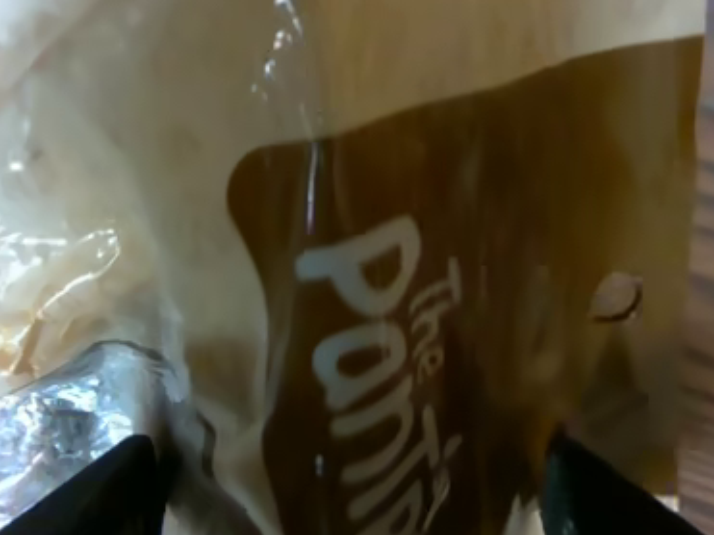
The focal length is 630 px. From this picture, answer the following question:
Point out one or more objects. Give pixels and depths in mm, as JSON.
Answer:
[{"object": "bag", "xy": [330, 185], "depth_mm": 74}]

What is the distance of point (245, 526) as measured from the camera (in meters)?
0.09

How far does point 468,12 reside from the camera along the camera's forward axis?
2.74 inches

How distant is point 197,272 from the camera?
8.0cm

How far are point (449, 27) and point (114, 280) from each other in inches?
2.09

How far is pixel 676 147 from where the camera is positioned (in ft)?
0.25

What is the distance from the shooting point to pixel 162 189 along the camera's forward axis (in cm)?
7.8

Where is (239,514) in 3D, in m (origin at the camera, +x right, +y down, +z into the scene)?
(-0.016, 0.034, 0.087)

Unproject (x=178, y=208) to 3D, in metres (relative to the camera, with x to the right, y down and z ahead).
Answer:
(-0.022, -0.007, 0.078)

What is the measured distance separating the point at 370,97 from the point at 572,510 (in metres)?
0.06

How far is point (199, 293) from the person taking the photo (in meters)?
0.08

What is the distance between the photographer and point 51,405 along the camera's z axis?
9.2cm

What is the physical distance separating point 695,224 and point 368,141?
0.04m

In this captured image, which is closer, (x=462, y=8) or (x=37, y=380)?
(x=462, y=8)

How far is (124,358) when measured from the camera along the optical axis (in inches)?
3.39

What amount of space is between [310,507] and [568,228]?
0.162ft
